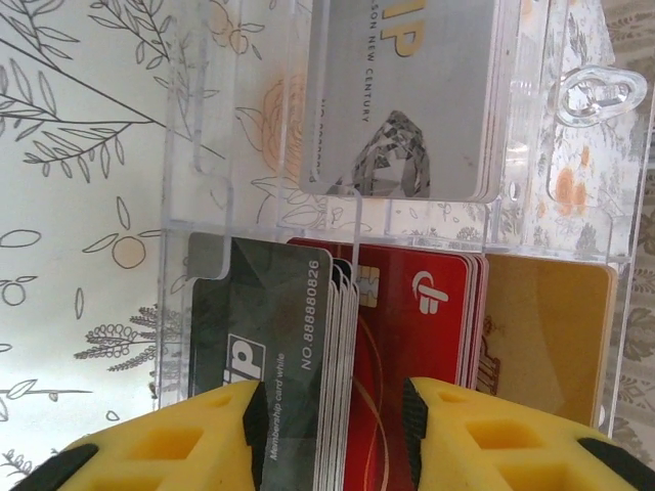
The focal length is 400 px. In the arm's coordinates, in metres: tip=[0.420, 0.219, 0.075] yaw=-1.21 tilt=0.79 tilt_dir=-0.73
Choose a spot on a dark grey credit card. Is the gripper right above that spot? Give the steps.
Dark grey credit card: at (258, 319)
Going straight down, the gripper lands at: (322, 390)
Offset right in the image: about -0.005 m
Offset up in the image: about 0.015 m
Image right, in the arm's axes = (cos(yaw), sin(yaw)) = (cos(-1.21), sin(-1.21)) = (0.353, -0.936)
Image up, in the arm's axes = (-sin(yaw), cos(yaw)) = (0.936, 0.353)
Move = offset right * image right + offset up * image up = -0.005 * (0.353, -0.936) + 0.015 * (0.936, 0.353) = (0.012, 0.010) m
Goal = tip + move = (0.420, 0.219) + (0.012, 0.010) = (0.432, 0.229) m
Length of the move = sqrt(0.012^2 + 0.010^2) = 0.016 m
Lined up (within 0.02 m)? 0.016 < 0.02, so yes
